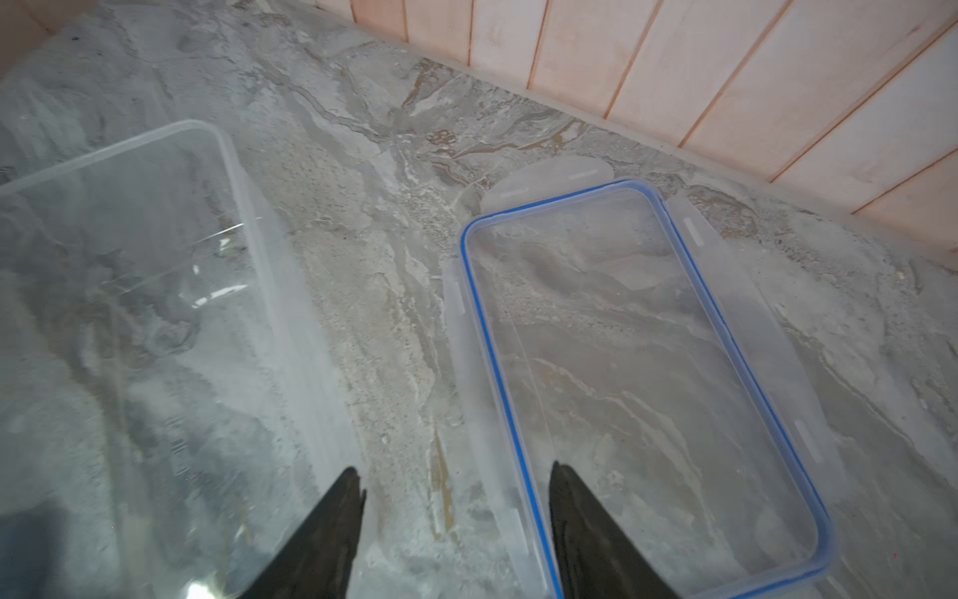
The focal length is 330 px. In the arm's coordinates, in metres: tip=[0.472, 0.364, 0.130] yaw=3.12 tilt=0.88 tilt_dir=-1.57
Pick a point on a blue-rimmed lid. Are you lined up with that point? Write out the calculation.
Blue-rimmed lid: at (648, 362)
Spot straight below the gripper: (465, 469)
Error right in the image ≈ 0.118 m
Error up in the image ≈ 0.060 m
Image right, in the arm's axes = (cos(yaw), sin(yaw)) = (cos(3.12), sin(3.12)) = (-1.000, 0.022)
Image up, in the arm's axes = (-sin(yaw), cos(yaw)) = (-0.022, -1.000)
Move = error right · image right + error up · image up = 0.118 · (-1.000, 0.022) + 0.060 · (-0.022, -1.000) = (-0.119, -0.057) m
Goal = tip + move = (0.472, 0.364) + (-0.119, -0.057) = (0.353, 0.307) m
Length of the move = √((-0.119)² + (-0.057)²) = 0.132 m
Lined up (within 0.02 m)? 0.132 ≥ 0.02, so no
